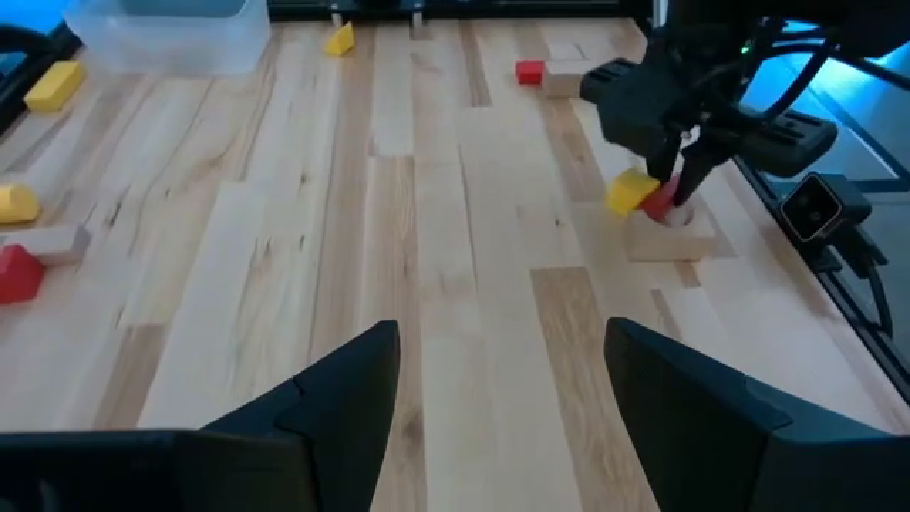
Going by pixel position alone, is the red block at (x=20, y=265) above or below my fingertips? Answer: In the picture, the red block at (x=20, y=265) is above the fingertips.
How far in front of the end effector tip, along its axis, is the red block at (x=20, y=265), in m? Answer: Around 0.209 m forward.
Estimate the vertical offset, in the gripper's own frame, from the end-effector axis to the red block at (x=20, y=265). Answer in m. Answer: Move the gripper 0.059 m down.
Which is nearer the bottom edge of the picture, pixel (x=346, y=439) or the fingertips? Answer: Pixel (x=346, y=439) is closer to the bottom edge than the fingertips.
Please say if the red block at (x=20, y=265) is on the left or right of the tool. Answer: I'd say left.
